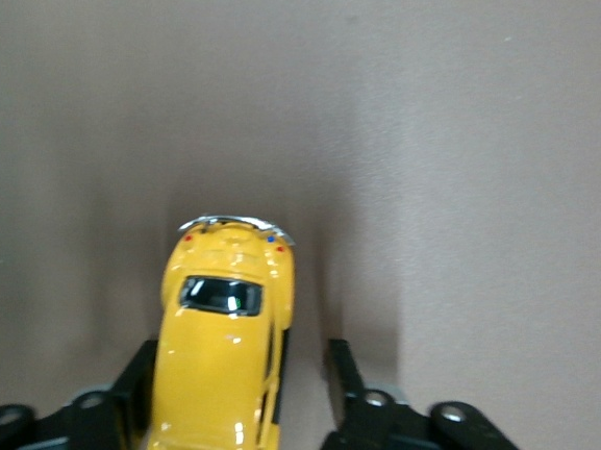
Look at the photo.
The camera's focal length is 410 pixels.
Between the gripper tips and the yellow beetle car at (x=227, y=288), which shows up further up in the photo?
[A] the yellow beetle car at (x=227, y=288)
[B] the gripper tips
[A]
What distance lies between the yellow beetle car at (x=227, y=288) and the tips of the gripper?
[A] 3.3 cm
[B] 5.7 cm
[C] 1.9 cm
[B]
